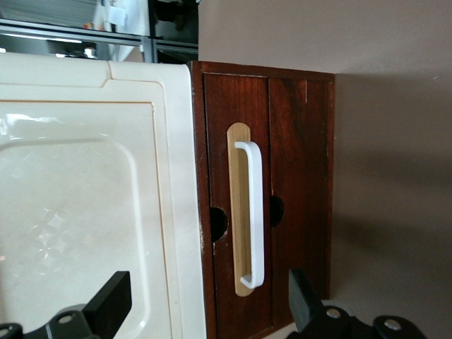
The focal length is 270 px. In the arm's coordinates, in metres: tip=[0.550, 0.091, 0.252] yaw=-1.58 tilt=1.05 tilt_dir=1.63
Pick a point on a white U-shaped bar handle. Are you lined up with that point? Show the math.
White U-shaped bar handle: pixel (253, 280)
Spot straight below the gripper: (423, 194)
Error right in the picture ≈ -0.090 m
Error up in the picture ≈ -0.101 m
Picture right, in the arm's axes = (cos(yaw), sin(yaw)) = (cos(-1.58), sin(-1.58)) = (-0.009, -1.000)
Picture up, in the arm's axes = (-sin(yaw), cos(yaw)) = (1.000, -0.009)
Move = error right · picture right + error up · picture up = -0.090 · (-0.009, -1.000) + (-0.101) · (1.000, -0.009) = (-0.100, 0.091) m
Goal = tip + move = (0.550, 0.091) + (-0.100, 0.091) = (0.450, 0.182) m
Distance to move = √((-0.100)² + 0.091²) = 0.135 m
Lined up (within 0.02 m)? 0.135 ≥ 0.02, so no
